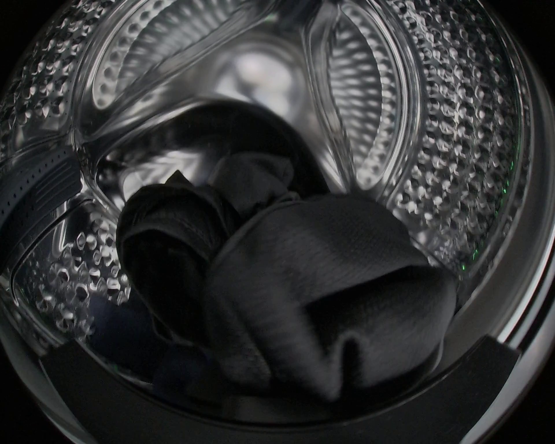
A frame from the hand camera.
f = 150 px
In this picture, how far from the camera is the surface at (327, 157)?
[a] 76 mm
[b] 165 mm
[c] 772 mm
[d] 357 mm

b

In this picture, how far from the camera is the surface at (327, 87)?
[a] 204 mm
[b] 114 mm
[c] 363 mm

b

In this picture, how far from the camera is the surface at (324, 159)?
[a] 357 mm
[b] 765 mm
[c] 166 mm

c

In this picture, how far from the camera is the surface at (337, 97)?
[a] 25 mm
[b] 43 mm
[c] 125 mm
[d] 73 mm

c

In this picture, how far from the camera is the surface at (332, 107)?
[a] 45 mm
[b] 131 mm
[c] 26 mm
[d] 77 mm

b

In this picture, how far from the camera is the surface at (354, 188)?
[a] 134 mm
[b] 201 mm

b

